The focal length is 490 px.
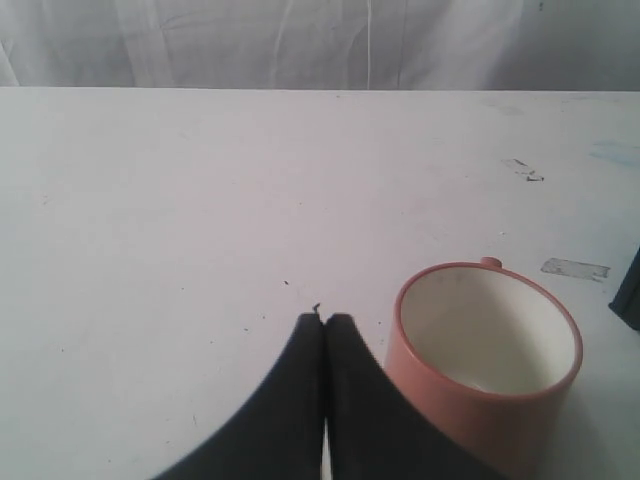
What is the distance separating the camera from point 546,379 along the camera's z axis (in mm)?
236

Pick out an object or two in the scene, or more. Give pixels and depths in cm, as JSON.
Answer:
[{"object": "mug", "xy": [486, 349], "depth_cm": 27.5}]

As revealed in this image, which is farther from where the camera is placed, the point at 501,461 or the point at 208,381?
the point at 208,381

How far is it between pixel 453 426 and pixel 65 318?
25.9cm

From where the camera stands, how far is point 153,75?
80.6 cm

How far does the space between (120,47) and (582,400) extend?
2.550 ft

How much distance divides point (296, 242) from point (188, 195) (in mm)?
129

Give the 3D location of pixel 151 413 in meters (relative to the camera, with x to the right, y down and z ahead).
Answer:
(-0.092, 0.108, 0.274)

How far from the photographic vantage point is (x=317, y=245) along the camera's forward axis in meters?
0.408

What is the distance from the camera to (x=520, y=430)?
203 mm

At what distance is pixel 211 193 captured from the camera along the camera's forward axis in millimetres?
476

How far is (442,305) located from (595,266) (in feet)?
0.658

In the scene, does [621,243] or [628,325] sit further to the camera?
[621,243]

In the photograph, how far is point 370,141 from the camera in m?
0.587

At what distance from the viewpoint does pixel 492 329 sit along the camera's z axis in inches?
10.43

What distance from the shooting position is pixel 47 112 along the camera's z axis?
64.1 centimetres

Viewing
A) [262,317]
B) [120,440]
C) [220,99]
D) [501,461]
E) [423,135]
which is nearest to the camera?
[501,461]

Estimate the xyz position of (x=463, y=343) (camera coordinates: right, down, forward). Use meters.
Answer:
(0.082, 0.071, 0.279)
